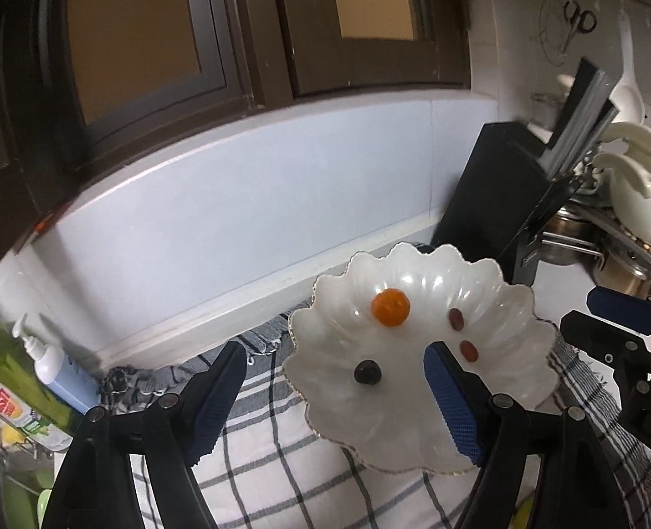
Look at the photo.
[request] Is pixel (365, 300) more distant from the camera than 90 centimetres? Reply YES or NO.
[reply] NO
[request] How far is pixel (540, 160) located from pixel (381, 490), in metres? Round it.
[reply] 0.36 metres
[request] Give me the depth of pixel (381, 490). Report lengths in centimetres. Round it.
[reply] 19 centimetres
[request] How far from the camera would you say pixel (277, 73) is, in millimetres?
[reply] 292 millimetres
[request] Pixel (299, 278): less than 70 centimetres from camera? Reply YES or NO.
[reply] YES
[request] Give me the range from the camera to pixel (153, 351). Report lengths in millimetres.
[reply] 323 millimetres
